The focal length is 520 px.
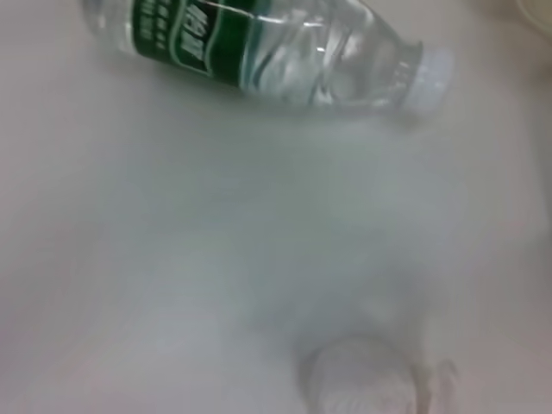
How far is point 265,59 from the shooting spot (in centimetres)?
24.4

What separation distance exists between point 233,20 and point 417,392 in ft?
0.632

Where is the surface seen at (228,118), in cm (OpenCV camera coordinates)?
(-2.9, -4.9, 28.4)

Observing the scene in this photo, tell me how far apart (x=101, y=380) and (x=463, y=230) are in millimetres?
193

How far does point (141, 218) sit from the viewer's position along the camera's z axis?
0.875ft

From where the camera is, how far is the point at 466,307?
262mm

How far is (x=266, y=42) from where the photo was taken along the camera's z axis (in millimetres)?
240

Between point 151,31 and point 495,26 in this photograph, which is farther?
point 495,26

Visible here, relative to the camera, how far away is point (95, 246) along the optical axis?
262 millimetres

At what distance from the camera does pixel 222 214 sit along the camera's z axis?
26.9cm

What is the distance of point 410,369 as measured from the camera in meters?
0.253

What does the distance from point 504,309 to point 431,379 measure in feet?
0.169

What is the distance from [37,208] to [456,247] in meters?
0.214

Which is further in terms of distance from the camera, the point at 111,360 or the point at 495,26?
the point at 495,26

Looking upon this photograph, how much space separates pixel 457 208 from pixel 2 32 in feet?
0.876

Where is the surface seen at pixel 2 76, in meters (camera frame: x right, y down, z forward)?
(-0.151, -0.071, 0.285)

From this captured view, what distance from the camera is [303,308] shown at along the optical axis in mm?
258

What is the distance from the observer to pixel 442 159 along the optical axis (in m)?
0.283

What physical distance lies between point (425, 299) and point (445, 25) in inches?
6.28

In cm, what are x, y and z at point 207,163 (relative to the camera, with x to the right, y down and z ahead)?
(-3.9, -2.4, 27.6)
